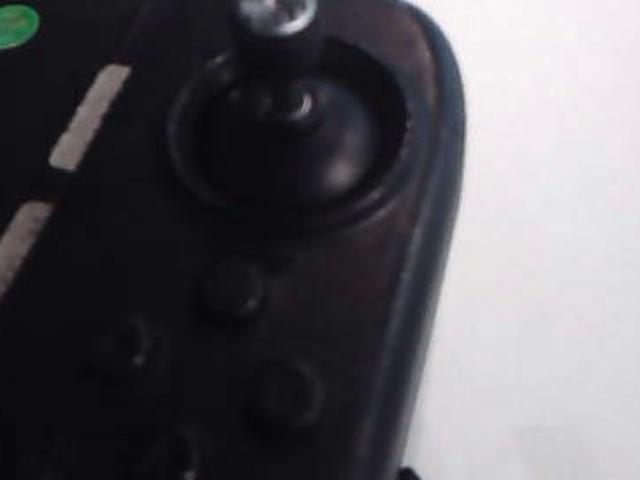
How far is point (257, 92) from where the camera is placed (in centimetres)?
9.5

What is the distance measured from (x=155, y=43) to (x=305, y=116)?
0.100 ft

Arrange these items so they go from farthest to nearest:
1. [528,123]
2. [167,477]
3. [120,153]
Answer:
[528,123], [120,153], [167,477]

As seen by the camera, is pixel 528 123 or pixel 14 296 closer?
pixel 14 296

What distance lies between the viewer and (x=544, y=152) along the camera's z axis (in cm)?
13.1

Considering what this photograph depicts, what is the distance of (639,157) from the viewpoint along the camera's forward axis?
0.425 feet

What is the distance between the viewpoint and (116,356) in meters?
0.086

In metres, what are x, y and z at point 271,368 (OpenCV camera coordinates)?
(-0.005, 0.013, 0.083)

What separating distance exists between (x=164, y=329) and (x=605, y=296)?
0.067 meters

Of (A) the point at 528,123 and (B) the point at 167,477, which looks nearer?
(B) the point at 167,477

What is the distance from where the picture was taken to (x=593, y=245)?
12.5cm

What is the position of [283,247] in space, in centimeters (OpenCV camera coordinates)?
(-0.4, 0.1, 9.1)

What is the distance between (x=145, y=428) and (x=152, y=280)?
0.66 inches

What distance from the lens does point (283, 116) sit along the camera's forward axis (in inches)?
3.70

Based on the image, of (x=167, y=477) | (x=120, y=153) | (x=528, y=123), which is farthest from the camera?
(x=528, y=123)

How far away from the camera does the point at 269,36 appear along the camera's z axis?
88mm

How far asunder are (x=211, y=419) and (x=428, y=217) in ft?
0.107

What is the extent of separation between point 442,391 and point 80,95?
6.6 cm

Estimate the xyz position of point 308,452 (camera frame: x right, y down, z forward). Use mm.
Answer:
(-1, 21, 81)

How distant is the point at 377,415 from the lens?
0.083 m

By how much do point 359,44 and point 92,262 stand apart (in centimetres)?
4.3

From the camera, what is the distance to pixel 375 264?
8.9 centimetres

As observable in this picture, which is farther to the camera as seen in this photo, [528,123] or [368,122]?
[528,123]
